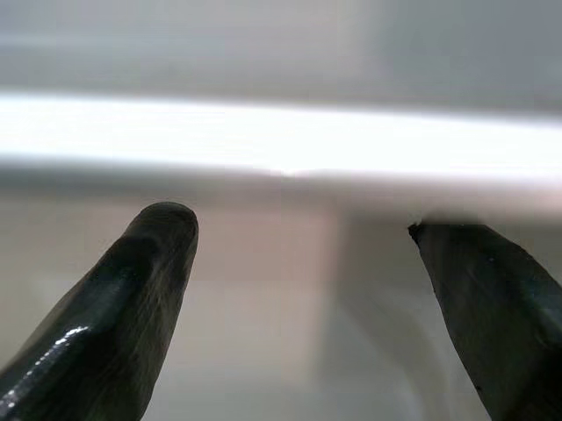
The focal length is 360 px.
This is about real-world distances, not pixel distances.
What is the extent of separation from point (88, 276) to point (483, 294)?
7.4cm

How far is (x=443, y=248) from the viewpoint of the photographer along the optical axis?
85 millimetres

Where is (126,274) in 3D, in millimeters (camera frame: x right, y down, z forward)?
(-27, 12, 62)

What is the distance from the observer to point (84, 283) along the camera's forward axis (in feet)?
0.200

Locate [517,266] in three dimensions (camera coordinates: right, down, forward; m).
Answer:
(0.044, 0.011, 0.066)

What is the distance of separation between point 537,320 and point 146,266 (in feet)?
0.222

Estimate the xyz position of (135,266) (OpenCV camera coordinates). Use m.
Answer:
(-0.026, 0.011, 0.065)

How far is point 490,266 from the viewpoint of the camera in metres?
0.069

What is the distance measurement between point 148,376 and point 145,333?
0.011m

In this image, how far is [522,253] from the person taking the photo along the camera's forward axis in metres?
0.070

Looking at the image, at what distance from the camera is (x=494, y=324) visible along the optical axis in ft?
0.220

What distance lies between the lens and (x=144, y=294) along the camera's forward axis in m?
0.064

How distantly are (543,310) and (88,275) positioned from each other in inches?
3.02

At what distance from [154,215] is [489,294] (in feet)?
0.243

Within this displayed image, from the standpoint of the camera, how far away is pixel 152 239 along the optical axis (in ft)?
0.245

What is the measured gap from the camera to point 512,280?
0.211 ft

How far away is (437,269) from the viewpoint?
0.087 meters
